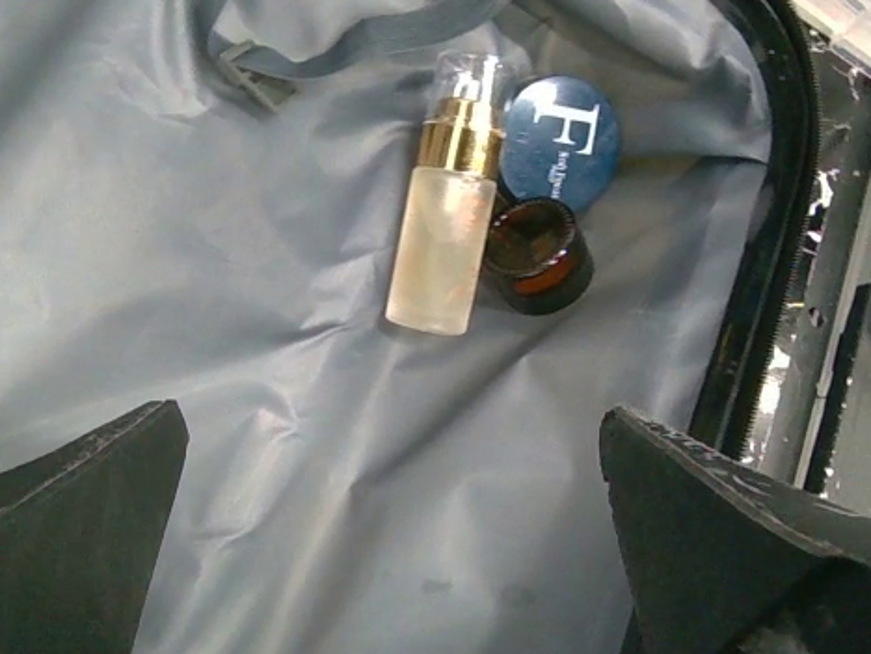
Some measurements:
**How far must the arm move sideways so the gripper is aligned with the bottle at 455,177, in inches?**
1.0 to the right

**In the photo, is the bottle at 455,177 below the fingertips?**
no

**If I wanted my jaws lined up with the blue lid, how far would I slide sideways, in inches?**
3.1 to the right

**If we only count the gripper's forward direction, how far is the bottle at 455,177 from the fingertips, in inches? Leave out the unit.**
6.5

